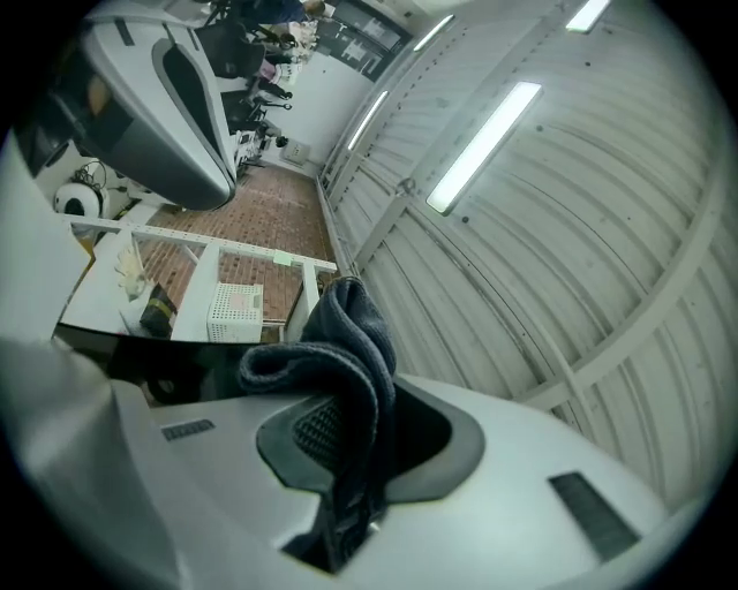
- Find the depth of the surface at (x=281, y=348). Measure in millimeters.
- 80 millimeters.
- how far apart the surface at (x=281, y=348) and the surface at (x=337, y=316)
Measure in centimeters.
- 3.4 centimeters.
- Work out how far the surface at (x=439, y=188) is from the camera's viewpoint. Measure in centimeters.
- 101.3 centimeters.
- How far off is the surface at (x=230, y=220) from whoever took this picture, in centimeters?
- 154.0 centimeters.
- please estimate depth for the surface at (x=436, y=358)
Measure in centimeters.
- 131.9 centimeters.
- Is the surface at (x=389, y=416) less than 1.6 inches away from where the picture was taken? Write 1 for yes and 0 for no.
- 0
